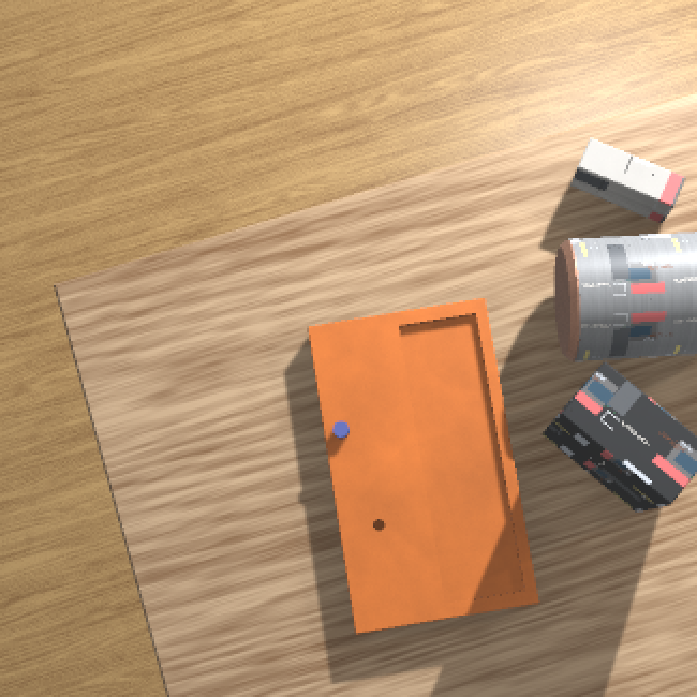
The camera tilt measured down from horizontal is 78 deg.
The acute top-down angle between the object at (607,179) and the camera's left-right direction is 24 deg.
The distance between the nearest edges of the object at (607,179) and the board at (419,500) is 0.098m.
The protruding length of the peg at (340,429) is 0.008m.
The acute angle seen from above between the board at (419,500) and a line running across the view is 81 deg.
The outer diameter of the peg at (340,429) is 0.010m.
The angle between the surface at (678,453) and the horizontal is 0 deg.
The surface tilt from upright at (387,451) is 90 deg.
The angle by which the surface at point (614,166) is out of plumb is 89 deg.
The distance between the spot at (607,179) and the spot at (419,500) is 0.232m.
